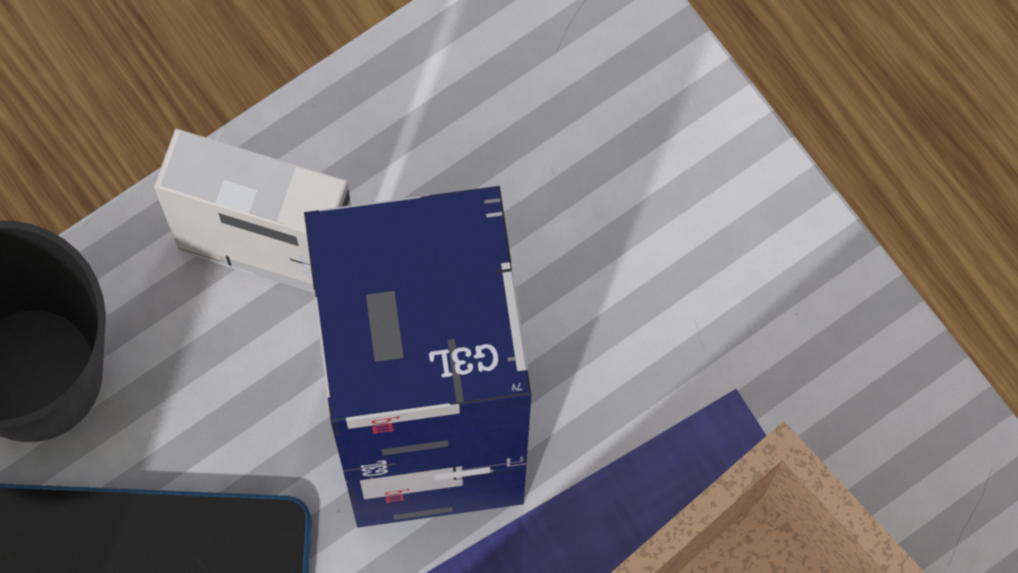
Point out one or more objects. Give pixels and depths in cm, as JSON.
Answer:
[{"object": "box", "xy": [243, 207], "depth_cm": 102.5}]

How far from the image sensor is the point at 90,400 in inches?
42.21

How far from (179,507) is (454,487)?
4.81 inches

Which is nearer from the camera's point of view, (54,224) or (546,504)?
(546,504)

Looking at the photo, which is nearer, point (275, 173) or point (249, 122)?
point (275, 173)

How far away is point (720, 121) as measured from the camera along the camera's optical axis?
1.13 meters

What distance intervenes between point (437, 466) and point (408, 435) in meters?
0.06

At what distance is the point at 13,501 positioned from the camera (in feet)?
3.52

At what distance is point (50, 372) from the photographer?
109.4 cm

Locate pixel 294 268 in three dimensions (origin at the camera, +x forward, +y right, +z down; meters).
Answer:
(1.079, -0.088, -0.007)

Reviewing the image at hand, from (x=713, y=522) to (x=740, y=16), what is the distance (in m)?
1.06

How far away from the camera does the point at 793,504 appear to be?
3.442 feet

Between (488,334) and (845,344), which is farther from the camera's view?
(845,344)

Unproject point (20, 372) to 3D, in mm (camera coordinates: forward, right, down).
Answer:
(1094, -203, 36)

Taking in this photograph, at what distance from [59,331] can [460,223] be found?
254 millimetres

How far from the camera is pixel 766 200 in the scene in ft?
3.68

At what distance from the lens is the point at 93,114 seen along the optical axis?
2.00 metres

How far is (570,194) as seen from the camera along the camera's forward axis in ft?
3.68
